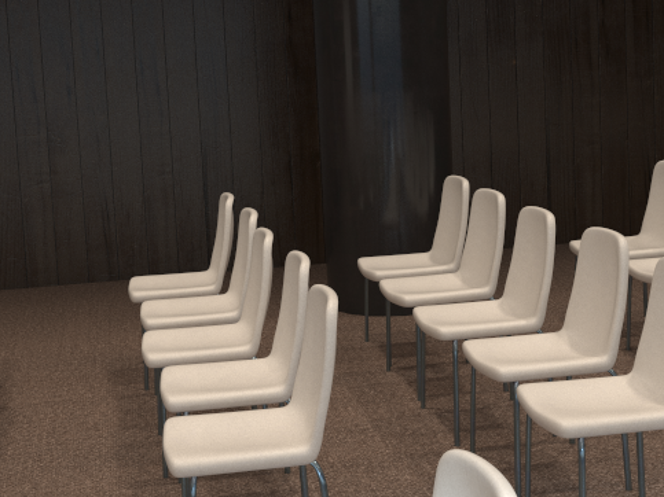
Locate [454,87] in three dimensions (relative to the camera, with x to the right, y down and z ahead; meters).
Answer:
(0.89, -1.18, 8.81)

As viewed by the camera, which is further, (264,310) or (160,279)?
(160,279)

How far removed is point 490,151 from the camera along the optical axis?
8.95 metres

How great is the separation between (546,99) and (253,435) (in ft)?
18.9

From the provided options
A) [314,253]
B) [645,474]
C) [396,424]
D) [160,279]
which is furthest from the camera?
[314,253]

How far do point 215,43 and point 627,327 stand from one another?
145 inches

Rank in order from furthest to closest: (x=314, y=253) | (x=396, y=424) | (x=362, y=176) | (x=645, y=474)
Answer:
(x=314, y=253)
(x=362, y=176)
(x=396, y=424)
(x=645, y=474)

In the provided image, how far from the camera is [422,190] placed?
707 centimetres

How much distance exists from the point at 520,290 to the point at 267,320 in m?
2.26

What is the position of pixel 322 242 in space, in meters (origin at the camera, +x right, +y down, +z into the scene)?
(-0.07, -0.05, 8.80)

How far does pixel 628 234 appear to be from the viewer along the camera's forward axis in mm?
9280

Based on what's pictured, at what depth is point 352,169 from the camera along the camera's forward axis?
7.06 m

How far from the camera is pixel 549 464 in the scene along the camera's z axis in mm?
4723

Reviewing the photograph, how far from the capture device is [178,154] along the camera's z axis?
27.8 ft

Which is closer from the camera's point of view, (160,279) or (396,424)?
(396,424)

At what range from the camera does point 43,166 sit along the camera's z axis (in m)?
8.29

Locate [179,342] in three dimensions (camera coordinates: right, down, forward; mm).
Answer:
(-627, 383, 4946)

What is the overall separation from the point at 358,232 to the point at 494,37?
2456mm

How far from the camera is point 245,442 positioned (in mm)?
3725

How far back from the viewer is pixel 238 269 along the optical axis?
565cm

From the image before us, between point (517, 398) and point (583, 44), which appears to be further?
point (583, 44)

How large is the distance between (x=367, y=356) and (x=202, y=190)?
267 centimetres

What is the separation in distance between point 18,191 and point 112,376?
2622 millimetres
